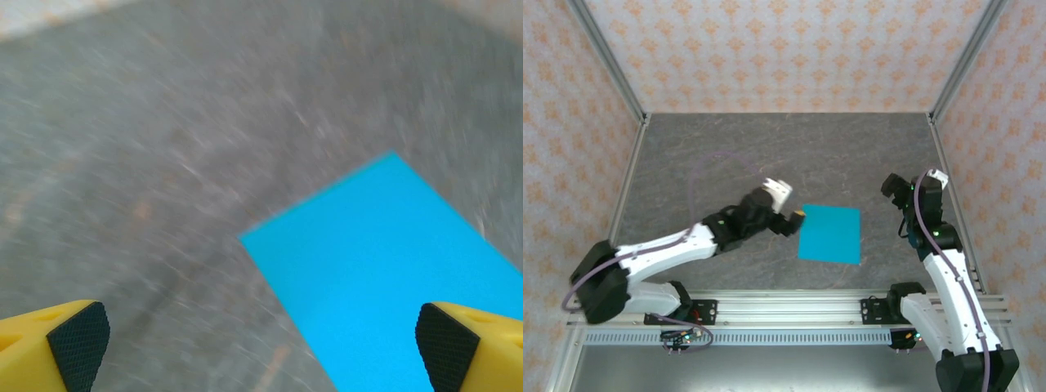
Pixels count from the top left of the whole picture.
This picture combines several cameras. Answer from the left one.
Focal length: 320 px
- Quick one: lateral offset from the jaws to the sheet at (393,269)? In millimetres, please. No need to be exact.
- Seen from the wrist camera, the sheet at (393,269) is offset from the fingertips by 112 mm right.
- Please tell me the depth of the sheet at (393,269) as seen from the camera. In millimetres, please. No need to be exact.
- From where the picture was taken, the sheet at (393,269) is about 271 mm away.
